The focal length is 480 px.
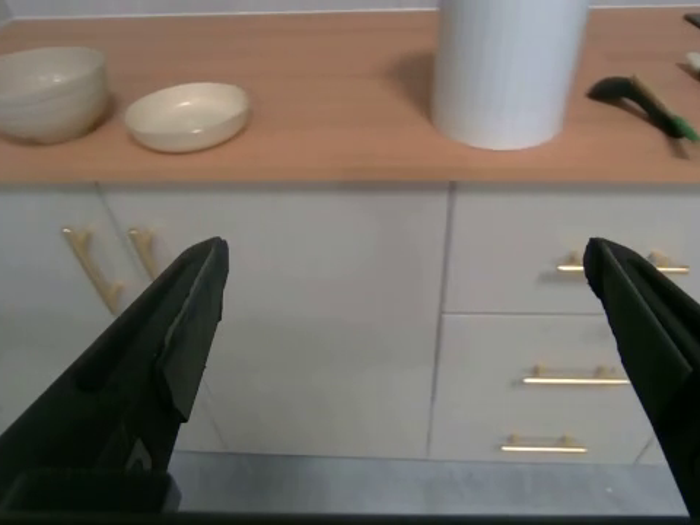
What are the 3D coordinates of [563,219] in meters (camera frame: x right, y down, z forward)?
(0.223, -0.045, 0.481)

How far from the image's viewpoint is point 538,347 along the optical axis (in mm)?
633

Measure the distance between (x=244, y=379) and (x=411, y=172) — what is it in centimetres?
45.1

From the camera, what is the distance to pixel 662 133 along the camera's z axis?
1.535 feet

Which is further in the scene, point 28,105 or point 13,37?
point 13,37

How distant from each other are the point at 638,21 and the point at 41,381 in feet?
3.600

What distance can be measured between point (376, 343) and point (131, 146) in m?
0.379

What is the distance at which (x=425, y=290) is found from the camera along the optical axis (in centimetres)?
56.8

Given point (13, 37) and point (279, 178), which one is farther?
point (13, 37)

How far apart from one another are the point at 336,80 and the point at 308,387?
0.447m

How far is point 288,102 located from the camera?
557 mm

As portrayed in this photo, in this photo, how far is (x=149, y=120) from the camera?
20.07 inches

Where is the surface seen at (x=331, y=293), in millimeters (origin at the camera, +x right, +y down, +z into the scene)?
(-22, 39, 582)

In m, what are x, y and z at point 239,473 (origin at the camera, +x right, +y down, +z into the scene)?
(-0.227, 0.437, 0.988)

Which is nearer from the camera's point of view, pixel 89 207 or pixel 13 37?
pixel 89 207

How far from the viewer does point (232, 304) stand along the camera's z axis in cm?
60.8

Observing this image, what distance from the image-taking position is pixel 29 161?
18.54 inches

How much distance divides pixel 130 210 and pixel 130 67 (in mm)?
277

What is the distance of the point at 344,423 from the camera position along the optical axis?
2.661 ft

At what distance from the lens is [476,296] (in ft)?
1.874

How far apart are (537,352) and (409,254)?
260 mm
